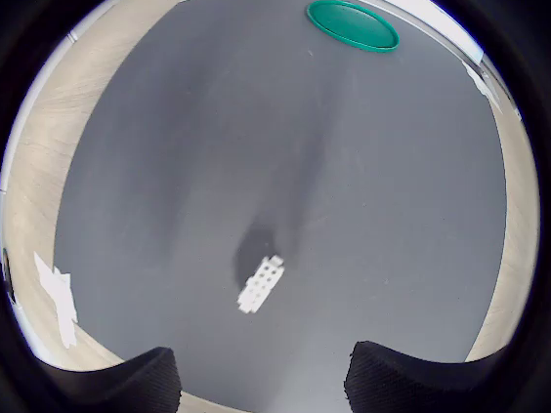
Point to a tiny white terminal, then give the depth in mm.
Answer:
(260, 284), 123 mm

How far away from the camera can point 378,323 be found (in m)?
0.140

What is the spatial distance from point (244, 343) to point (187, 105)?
148mm

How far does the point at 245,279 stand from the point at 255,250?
0.017m

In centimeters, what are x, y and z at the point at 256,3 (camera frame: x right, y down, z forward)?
(-1.7, -19.7, 17.7)

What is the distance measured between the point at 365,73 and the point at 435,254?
13.4cm

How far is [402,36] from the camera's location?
0.175m

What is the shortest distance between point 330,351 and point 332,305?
0.100ft

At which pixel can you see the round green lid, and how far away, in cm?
[353, 25], 17.1 cm

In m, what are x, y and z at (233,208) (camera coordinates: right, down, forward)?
(-0.022, 0.001, 0.148)

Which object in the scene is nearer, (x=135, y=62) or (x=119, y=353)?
(x=119, y=353)

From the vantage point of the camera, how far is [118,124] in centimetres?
15.6

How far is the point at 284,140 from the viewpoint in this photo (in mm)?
154

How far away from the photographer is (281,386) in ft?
0.438

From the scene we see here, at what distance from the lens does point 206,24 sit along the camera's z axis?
0.561ft

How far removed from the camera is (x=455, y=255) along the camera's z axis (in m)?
0.146

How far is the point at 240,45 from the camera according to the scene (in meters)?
0.166

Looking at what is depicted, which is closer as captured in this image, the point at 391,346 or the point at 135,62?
the point at 391,346
